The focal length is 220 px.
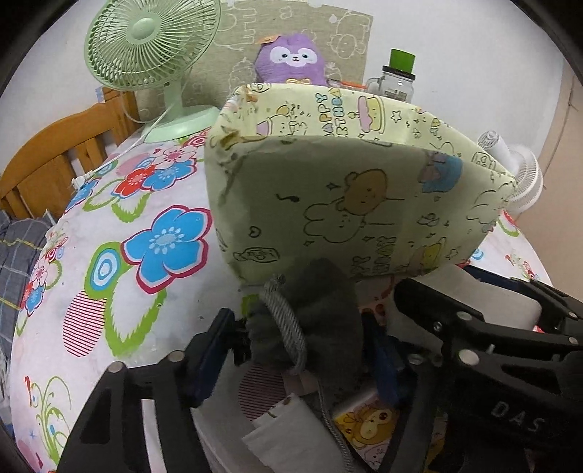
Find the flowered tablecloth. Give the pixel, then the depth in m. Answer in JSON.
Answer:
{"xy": [120, 277], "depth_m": 0.140}

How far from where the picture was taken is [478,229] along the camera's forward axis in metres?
0.122

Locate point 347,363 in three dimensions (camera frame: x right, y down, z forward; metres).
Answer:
(0.022, 0.045, 0.083)

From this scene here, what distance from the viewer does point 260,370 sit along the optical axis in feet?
0.370

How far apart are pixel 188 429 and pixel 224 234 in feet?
0.267

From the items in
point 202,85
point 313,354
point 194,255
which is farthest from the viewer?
point 202,85

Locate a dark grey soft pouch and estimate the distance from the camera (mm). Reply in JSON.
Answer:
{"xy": [321, 309], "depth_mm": 90}

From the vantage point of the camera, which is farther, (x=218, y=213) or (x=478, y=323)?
(x=218, y=213)

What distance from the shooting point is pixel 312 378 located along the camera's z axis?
0.351ft

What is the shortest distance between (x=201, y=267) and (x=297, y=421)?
11.9cm

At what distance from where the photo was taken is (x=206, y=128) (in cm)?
33.4

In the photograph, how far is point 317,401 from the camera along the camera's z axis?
0.100 meters

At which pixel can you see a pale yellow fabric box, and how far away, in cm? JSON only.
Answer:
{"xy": [346, 204], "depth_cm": 9.0}

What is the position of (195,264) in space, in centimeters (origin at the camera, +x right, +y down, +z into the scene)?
(-7.3, 0.7, 15.4)

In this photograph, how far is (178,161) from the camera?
0.255 meters

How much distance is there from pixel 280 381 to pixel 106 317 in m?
0.134

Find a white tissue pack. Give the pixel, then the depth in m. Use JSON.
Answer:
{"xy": [288, 433], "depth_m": 0.078}

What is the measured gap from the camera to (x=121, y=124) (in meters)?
0.348

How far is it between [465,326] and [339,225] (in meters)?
0.070

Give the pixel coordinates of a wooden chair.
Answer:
[55, 153]

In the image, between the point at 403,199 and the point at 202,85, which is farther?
the point at 202,85

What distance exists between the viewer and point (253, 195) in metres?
0.079
